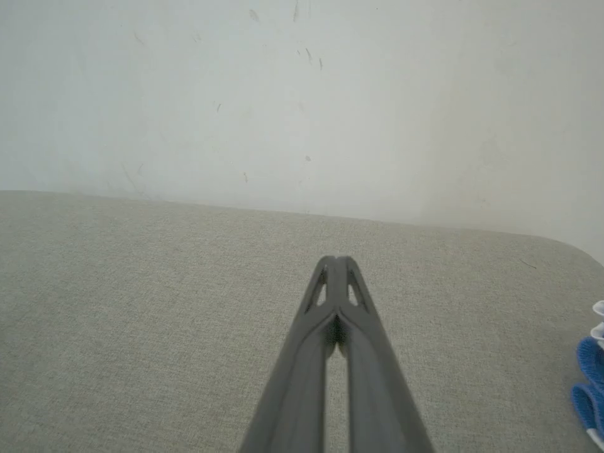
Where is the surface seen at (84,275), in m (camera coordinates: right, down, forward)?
(-0.227, 0.051, 0.348)

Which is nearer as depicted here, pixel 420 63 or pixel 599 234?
pixel 420 63

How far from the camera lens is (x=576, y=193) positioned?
45.8cm

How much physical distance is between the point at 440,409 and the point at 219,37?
549 mm

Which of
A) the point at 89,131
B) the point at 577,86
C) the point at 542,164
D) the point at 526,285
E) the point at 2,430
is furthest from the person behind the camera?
the point at 89,131

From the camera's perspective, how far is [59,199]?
21.48 inches

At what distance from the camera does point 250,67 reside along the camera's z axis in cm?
49.7

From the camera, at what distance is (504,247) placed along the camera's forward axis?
1.276 feet

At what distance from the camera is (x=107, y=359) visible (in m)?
0.259

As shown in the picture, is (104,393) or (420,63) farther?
(420,63)

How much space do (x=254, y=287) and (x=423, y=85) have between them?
0.371m

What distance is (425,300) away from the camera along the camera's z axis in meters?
0.300

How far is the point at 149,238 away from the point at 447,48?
1.543ft

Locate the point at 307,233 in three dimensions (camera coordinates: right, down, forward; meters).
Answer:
(0.007, 0.010, 0.416)

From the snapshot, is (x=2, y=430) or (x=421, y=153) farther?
(x=421, y=153)

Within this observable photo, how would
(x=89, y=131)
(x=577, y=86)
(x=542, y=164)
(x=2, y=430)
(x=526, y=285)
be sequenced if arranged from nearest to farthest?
(x=2, y=430) → (x=526, y=285) → (x=577, y=86) → (x=542, y=164) → (x=89, y=131)

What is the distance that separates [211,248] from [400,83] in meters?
0.353

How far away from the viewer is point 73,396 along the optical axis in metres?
0.237

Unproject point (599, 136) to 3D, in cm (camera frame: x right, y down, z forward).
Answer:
(44.4, -13.5, 40.6)

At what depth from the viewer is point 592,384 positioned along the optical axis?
195mm

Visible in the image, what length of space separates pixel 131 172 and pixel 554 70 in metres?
0.768

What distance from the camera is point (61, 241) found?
0.413m

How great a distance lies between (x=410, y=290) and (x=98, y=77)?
0.636 m
